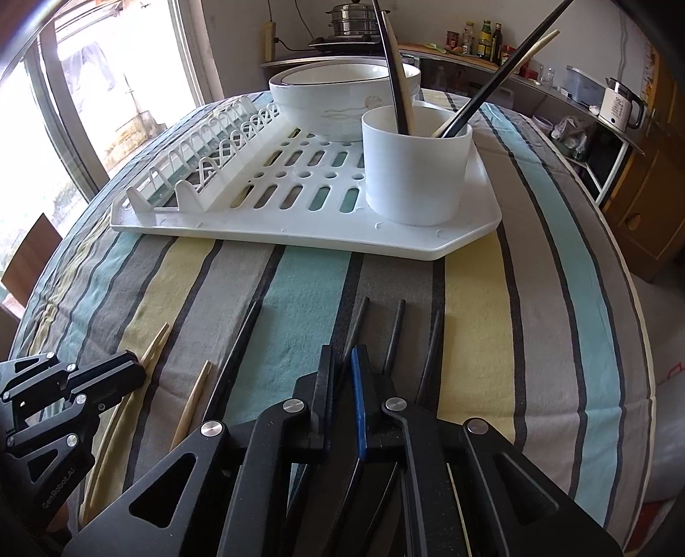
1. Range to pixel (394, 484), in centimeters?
9.3cm
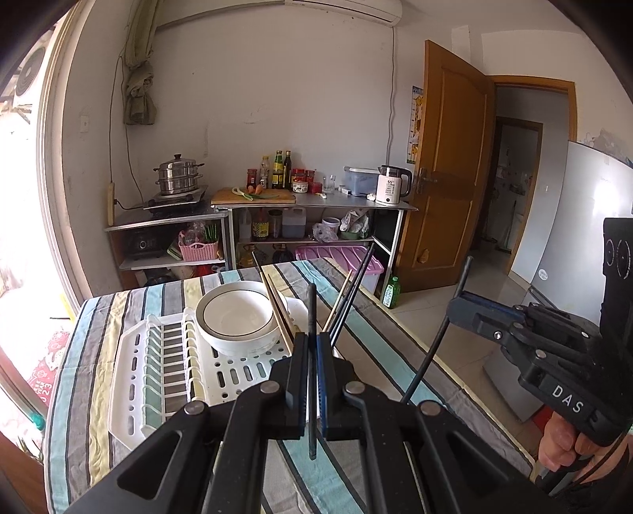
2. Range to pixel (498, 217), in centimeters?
290.1cm
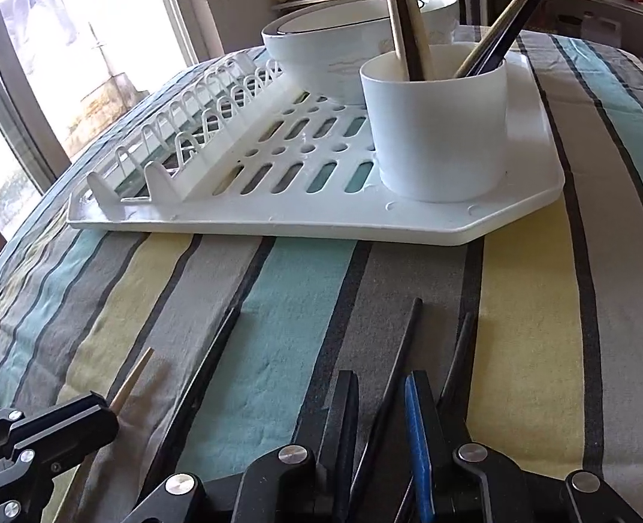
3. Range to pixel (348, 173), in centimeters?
20.4cm
